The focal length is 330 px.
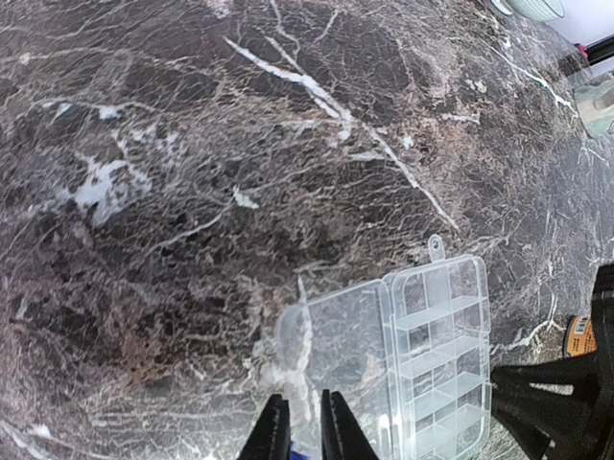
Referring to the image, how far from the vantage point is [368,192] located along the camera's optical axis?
0.164 meters

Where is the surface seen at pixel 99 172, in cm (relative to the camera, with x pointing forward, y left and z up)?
(11.9, 8.3, 2.5)

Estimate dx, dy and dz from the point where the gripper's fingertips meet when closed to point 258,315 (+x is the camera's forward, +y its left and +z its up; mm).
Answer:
(45, 20, 18)

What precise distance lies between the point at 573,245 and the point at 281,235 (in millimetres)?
303

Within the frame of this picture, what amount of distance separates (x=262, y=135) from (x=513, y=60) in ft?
0.918

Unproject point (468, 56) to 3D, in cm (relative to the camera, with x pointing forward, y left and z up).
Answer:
(21.6, -13.7, 14.1)

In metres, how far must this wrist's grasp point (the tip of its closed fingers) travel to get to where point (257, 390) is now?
0.048

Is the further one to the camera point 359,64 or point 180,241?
point 359,64

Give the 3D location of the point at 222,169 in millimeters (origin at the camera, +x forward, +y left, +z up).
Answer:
(138, 33, 27)

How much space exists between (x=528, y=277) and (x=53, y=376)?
0.302 m

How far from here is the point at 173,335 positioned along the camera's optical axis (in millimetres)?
124

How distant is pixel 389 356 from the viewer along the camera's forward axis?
15.9cm

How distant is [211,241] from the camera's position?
0.134 metres

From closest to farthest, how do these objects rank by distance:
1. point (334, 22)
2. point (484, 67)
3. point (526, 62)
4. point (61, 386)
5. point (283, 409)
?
point (283, 409) < point (61, 386) < point (334, 22) < point (484, 67) < point (526, 62)

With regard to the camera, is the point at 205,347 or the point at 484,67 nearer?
the point at 205,347

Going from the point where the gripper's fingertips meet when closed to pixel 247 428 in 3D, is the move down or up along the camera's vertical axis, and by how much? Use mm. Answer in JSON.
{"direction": "down", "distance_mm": 35}

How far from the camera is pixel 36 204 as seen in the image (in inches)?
4.23

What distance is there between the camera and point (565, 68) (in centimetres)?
31.6

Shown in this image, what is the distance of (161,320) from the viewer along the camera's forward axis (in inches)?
4.83

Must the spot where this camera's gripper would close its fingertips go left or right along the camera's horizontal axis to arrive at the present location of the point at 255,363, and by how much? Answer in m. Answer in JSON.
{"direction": "left", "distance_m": 0.021}

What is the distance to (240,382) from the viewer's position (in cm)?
13.1

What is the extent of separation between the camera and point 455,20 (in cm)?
21.8

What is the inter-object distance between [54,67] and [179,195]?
0.093 m

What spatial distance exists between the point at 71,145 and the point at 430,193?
0.185 meters

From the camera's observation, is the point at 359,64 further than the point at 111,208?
Yes

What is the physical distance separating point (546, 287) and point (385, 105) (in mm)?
205

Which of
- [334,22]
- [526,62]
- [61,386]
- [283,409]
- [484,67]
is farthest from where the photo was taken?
[526,62]
